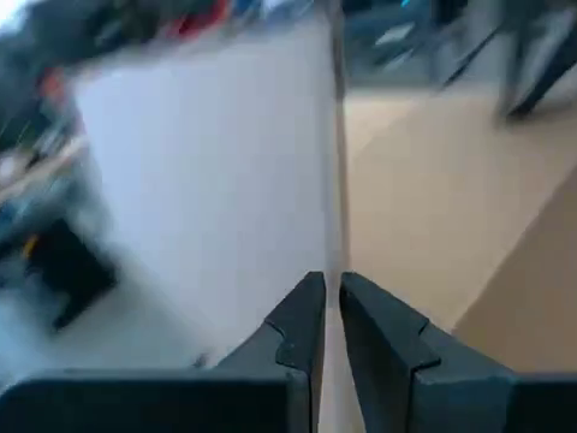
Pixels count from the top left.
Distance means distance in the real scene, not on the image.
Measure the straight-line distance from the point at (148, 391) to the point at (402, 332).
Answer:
48 mm
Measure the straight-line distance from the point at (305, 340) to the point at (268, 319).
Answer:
12 mm
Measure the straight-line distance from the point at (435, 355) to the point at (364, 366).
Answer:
23 mm
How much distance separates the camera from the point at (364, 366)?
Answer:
80 mm
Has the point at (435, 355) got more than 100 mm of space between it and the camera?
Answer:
no
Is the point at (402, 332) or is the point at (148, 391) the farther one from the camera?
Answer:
the point at (402, 332)
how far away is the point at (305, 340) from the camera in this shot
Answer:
66 mm
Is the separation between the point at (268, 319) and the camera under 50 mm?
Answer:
no
